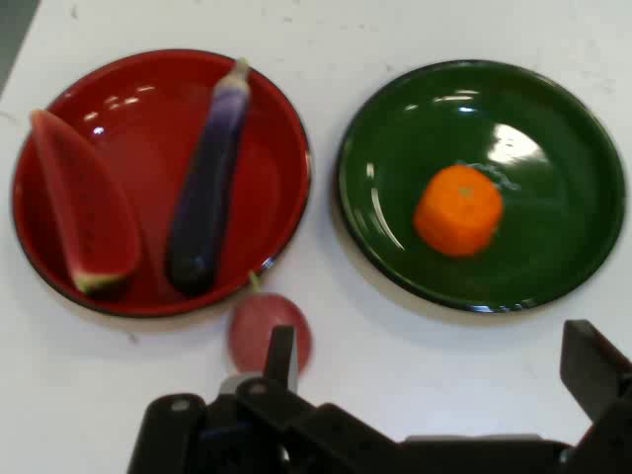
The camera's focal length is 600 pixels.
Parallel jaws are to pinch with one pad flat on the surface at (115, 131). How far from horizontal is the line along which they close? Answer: 81°
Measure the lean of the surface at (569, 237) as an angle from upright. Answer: 81°
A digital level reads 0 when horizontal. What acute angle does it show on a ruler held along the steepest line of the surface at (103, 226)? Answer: 64°
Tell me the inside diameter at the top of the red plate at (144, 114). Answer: 22.9 cm
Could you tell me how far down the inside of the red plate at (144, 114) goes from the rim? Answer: 3.5 cm
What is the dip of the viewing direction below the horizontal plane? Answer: 67°
